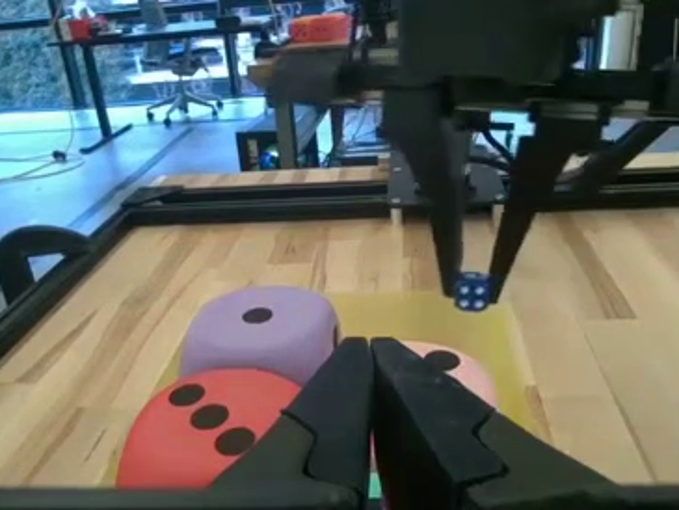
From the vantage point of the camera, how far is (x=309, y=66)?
0.24 m

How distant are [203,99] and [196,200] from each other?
408.7 cm

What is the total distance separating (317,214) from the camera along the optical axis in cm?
68.0

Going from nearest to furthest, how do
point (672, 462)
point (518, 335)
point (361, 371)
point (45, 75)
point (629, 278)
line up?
point (361, 371)
point (672, 462)
point (518, 335)
point (629, 278)
point (45, 75)

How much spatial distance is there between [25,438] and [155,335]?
127mm

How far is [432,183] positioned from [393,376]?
0.548 feet

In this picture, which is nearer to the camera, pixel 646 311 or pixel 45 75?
pixel 646 311

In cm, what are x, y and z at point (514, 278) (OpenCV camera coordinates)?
(15.0, 2.0, 52.4)

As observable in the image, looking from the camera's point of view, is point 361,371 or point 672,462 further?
point 672,462

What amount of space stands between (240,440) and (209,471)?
19 mm

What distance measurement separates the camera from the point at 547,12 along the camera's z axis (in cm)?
17.8

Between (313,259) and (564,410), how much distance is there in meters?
0.28

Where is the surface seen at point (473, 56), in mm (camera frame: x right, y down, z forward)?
(41, -61, 188)

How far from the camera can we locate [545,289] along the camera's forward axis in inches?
19.86

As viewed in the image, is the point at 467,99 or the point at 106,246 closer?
the point at 467,99

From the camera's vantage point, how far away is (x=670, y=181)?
2.154ft

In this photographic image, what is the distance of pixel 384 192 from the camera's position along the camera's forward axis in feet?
2.30

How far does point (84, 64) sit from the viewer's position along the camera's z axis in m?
4.34

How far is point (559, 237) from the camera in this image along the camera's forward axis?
591mm

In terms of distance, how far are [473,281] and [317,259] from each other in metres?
0.34

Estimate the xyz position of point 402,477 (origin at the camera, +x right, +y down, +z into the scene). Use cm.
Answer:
(0.9, 3.0, 8.2)

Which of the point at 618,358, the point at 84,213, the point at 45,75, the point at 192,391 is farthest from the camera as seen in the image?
the point at 45,75

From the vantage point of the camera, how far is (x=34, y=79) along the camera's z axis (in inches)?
180.94
